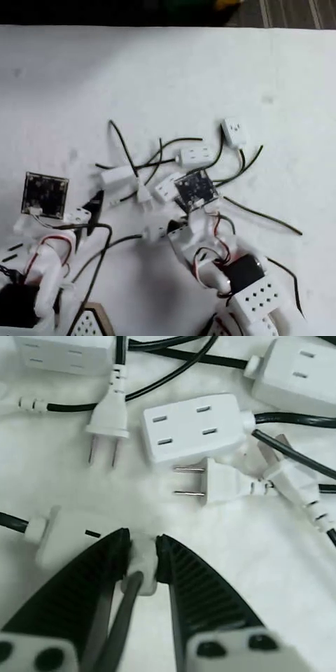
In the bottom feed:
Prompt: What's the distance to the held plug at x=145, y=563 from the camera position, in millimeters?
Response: Somewhere near 123 mm.

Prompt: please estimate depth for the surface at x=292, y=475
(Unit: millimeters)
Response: It's about 141 mm away.

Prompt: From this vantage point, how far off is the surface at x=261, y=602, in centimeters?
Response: Maybe 14.2 cm.

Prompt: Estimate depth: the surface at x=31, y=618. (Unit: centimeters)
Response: 8.3 cm, roughly.

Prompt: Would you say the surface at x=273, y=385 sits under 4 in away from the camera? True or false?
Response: False.

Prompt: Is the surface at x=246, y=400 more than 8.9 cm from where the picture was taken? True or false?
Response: True.

